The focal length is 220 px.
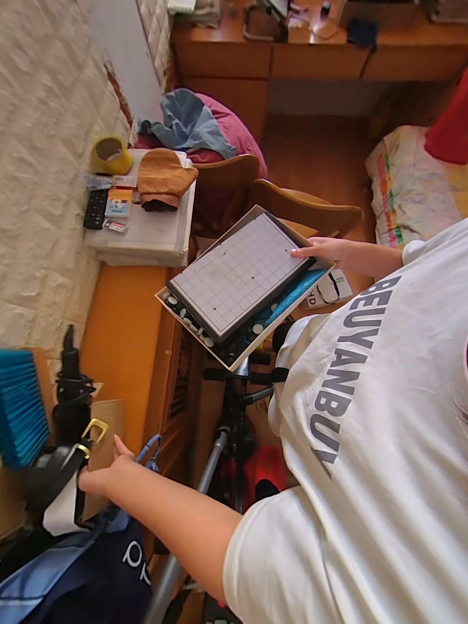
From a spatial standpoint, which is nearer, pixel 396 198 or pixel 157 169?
pixel 157 169

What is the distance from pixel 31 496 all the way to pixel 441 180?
2.036 metres

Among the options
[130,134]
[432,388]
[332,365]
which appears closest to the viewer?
[432,388]

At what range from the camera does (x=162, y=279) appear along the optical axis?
2.663 ft

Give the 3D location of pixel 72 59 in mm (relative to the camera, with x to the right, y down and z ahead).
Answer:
(-391, -609, 521)

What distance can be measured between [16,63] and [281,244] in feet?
1.961

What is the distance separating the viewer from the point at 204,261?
41.6cm

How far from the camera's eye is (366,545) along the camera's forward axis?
0.164m

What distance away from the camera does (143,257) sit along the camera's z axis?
64.6cm

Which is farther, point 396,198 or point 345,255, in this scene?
point 396,198

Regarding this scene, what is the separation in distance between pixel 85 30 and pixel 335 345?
38.60 inches

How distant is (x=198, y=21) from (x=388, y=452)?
6.114 ft

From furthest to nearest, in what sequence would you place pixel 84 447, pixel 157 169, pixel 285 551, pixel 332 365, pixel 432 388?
pixel 157 169 > pixel 84 447 > pixel 332 365 > pixel 285 551 > pixel 432 388

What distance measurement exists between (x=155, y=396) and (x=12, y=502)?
441 mm

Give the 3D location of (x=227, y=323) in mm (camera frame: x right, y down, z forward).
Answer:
(-11, 20, 386)

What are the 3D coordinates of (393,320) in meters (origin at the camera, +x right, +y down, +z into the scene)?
(0.182, 0.009, 0.247)

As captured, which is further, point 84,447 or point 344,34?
point 344,34

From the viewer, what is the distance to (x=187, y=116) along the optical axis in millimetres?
849

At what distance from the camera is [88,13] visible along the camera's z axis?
569mm

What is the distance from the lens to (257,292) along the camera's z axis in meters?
0.411

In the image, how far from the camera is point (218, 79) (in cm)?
124.5

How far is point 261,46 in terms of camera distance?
3.654ft

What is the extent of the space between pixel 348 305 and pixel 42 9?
854 mm
